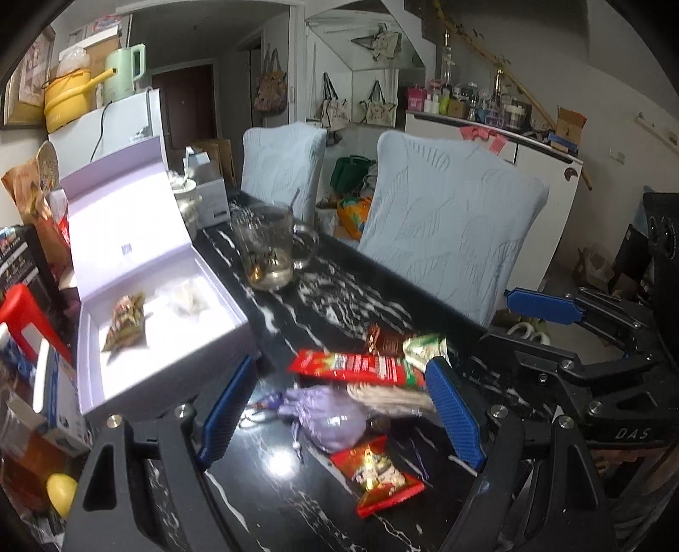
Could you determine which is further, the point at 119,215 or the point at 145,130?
the point at 145,130

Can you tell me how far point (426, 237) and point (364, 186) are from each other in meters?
1.599

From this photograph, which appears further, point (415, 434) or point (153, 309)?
point (153, 309)

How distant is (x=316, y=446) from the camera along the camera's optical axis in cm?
20.4

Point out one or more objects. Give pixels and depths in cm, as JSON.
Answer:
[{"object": "long red packet", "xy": [361, 367], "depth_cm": 24.1}, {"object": "open lavender box", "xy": [169, 297], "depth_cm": 35.0}, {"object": "black marble table", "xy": [339, 306], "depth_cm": 35.1}, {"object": "green-brown packet", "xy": [127, 322], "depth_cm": 25.6}, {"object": "purple pouch", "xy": [335, 418], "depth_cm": 20.4}, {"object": "small red snack pack", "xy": [377, 471], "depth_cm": 15.8}]

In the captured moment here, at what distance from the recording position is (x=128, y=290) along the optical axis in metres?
0.313

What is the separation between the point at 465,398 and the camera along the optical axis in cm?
7.9

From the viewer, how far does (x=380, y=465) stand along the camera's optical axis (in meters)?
0.163

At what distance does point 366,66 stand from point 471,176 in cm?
216.5

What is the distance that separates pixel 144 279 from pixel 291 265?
0.241 meters

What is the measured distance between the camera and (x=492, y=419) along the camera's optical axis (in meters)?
0.066

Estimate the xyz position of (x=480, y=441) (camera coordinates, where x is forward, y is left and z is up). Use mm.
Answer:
(61, -43, -47)

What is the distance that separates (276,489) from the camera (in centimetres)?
16.8

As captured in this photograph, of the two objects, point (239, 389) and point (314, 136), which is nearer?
point (239, 389)

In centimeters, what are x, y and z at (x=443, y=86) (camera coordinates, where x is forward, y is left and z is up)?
(130.7, -73.5, 140.3)

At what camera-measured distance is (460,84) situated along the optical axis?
122.4cm

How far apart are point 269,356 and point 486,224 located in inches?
19.78

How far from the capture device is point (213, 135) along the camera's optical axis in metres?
3.004
